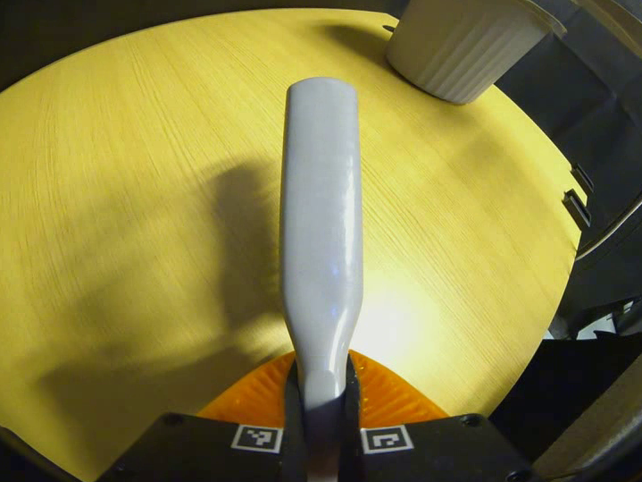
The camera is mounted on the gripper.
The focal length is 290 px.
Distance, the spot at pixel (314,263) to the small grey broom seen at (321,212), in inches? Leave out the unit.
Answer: 0.9
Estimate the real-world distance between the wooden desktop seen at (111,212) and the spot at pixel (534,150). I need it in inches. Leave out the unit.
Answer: 25.2
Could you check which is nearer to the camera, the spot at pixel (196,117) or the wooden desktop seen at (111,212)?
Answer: wooden desktop seen at (111,212)
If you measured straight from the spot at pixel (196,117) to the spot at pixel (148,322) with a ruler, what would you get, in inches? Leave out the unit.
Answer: 8.0
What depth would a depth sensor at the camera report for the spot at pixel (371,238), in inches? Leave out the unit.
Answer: 9.3
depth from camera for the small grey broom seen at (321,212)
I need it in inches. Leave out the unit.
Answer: 4.4
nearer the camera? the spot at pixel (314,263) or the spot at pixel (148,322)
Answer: spot at pixel (314,263)
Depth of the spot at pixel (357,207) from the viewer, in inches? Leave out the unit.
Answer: 4.6
